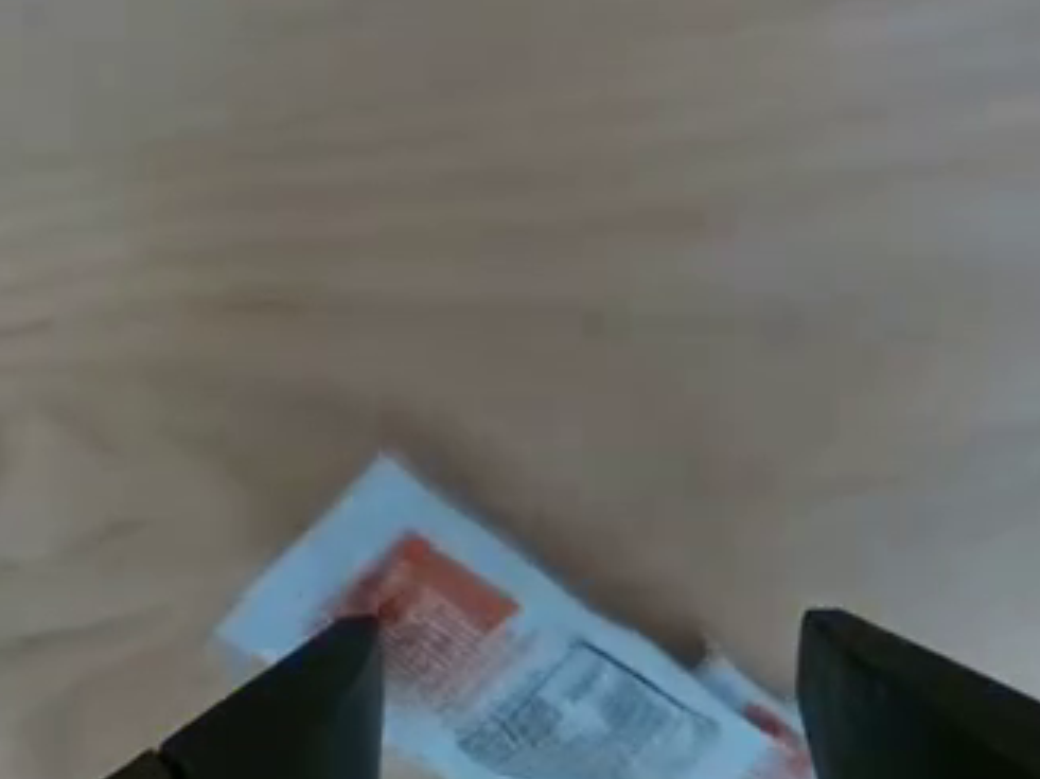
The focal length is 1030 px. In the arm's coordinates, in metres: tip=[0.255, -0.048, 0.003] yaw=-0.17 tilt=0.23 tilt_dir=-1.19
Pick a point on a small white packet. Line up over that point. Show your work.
Small white packet: at (548, 710)
Where the gripper would land: (570, 601)
Error right in the picture ≈ -0.003 m
Error up in the picture ≈ -0.015 m
Picture right, in the arm's axes = (cos(yaw), sin(yaw)) = (cos(-0.17), sin(-0.17)) = (0.986, -0.169)
Picture up, in the arm's axes = (-sin(yaw), cos(yaw)) = (0.169, 0.986)
Move = error right * picture right + error up * picture up = -0.003 * (0.986, -0.169) + (-0.015) * (0.169, 0.986) = (-0.005, -0.014) m
New position = tip + move = (0.255, -0.048) + (-0.005, -0.014) = (0.250, -0.062) m
Distance to move = sqrt((-0.005)^2 + (-0.014)^2) = 0.015 m
Lined up already (within 0.02 m)? 0.015 < 0.02, so yes
